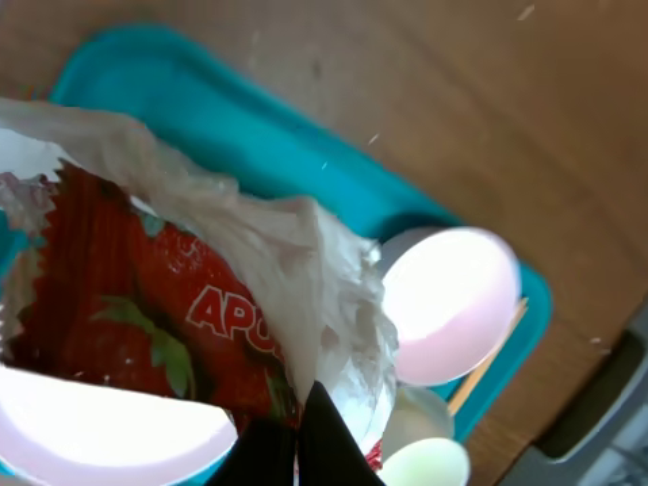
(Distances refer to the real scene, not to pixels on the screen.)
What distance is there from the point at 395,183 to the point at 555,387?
0.30 metres

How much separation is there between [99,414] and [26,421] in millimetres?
46

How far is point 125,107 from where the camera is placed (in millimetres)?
249

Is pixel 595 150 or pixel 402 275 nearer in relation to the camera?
pixel 402 275

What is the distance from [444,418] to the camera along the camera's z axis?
340 mm

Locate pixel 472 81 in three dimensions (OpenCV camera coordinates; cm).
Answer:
(10.6, -11.5, 32.0)

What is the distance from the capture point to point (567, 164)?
0.37 metres

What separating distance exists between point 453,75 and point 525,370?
0.29 metres

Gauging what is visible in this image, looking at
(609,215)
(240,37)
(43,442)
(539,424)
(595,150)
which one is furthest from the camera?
(539,424)

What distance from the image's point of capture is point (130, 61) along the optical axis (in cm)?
24.3

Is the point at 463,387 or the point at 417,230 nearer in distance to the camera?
the point at 417,230

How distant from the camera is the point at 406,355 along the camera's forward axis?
0.32 m

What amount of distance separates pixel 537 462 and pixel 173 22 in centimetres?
51.2

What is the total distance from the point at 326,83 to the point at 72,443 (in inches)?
12.08

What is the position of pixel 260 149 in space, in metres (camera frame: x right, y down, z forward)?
(-0.042, -0.060, 0.283)

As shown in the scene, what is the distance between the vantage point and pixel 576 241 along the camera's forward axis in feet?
1.32

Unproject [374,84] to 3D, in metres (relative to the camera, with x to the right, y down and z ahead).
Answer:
(0.033, -0.106, 0.297)

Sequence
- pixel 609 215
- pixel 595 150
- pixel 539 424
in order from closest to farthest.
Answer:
pixel 595 150
pixel 609 215
pixel 539 424

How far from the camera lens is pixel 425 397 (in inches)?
13.35

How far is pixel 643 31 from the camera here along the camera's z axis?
1.163 feet

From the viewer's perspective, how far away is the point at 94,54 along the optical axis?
23.2 cm

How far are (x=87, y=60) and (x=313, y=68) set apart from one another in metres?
0.13

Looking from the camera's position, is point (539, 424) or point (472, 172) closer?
point (472, 172)
